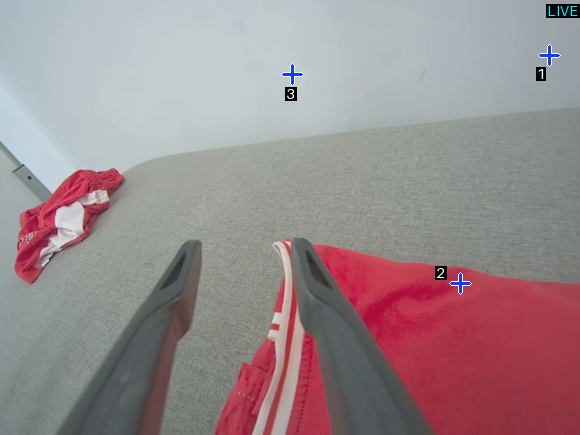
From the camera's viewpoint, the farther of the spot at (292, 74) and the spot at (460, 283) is the spot at (292, 74).
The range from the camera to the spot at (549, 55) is 16 in.
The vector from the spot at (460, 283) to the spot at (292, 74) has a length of 19 in.
